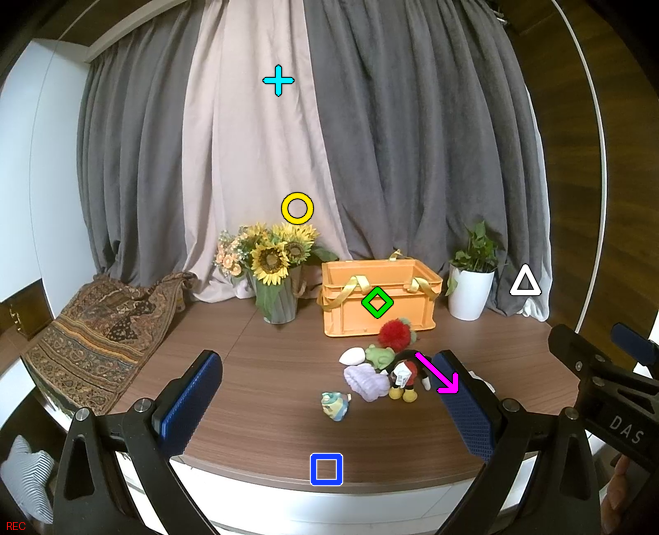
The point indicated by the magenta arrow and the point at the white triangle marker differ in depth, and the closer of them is the point indicated by the magenta arrow.
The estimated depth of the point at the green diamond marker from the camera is 23 inches.
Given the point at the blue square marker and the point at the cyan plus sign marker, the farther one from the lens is the point at the cyan plus sign marker.
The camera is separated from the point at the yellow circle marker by 29 inches.
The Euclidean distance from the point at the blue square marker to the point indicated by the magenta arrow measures 12 inches.
